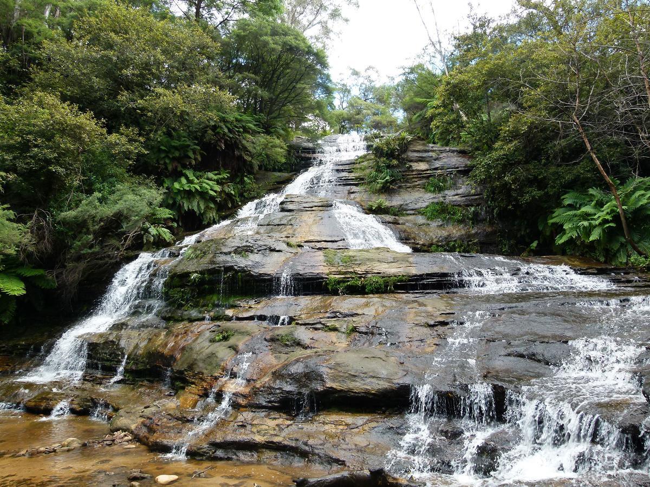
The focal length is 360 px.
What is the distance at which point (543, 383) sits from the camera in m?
5.06

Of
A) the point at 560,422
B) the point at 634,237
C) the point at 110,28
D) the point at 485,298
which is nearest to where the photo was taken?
the point at 560,422

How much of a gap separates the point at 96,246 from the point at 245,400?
24.4ft

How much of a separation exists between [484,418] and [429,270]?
461cm

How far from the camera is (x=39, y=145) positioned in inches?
397

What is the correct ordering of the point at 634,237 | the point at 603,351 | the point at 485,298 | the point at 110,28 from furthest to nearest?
1. the point at 110,28
2. the point at 634,237
3. the point at 485,298
4. the point at 603,351

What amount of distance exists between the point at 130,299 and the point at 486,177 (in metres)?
12.3

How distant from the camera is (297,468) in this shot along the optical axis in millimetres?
4680

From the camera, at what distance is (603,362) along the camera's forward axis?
533 centimetres

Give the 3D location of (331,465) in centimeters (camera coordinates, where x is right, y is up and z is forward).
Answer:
(8, -286, 462)

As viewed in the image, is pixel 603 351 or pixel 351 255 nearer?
pixel 603 351

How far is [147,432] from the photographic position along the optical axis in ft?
19.0

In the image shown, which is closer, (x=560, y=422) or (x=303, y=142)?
(x=560, y=422)

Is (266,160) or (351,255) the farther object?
(266,160)

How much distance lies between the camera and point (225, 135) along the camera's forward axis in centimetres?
1672

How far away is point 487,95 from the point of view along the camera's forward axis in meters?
14.6

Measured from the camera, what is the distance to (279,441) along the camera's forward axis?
5105 mm

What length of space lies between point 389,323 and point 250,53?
17.5 meters

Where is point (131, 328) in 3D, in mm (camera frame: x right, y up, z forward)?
(-5032, -2217, 9305)

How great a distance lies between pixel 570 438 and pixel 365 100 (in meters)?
41.3

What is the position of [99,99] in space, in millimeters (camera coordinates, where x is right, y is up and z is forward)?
(-8863, 5663, 14102)

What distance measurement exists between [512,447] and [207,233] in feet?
37.7

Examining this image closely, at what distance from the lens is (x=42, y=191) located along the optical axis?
10.8m
